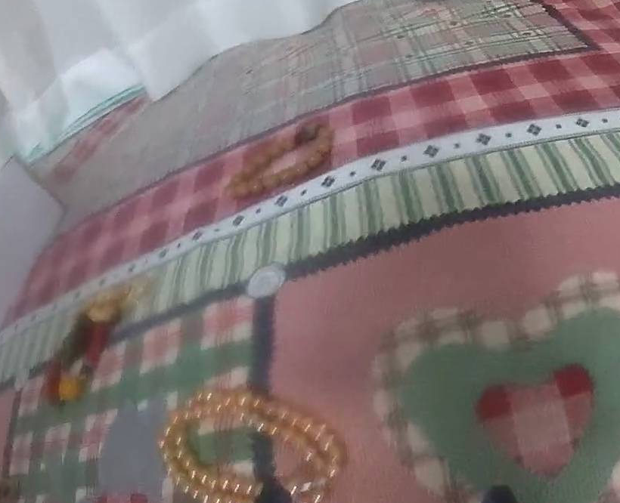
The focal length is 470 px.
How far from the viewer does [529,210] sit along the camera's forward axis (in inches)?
8.55

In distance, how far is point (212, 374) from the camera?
0.763 feet

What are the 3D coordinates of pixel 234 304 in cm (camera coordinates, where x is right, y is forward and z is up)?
(-4.3, 25.8, -2.9)

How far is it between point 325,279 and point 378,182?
72 mm

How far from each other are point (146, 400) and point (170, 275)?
90 mm

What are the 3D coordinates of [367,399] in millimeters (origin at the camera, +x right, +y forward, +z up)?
(24, 187, -62)

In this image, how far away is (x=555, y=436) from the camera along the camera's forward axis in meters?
0.14

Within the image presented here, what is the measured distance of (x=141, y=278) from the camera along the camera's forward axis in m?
0.32

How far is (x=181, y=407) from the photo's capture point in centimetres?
22.9

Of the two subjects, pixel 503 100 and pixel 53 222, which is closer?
pixel 503 100

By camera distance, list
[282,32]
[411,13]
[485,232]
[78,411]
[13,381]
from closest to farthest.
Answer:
[485,232]
[78,411]
[13,381]
[411,13]
[282,32]

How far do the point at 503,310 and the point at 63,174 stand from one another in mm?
594

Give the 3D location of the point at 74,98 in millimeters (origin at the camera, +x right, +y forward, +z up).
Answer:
(-395, 682, 277)

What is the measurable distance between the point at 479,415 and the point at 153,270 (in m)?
0.24

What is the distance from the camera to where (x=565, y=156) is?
23.3 centimetres

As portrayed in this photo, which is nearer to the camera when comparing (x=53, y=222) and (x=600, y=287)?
(x=600, y=287)

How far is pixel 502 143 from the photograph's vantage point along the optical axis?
257mm

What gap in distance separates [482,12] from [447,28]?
4.7 cm

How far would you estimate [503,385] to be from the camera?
0.537 feet

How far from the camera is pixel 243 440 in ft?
0.66

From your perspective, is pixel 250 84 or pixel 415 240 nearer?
pixel 415 240

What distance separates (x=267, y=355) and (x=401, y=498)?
0.322 ft

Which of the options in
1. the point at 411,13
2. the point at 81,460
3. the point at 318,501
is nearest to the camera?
the point at 318,501
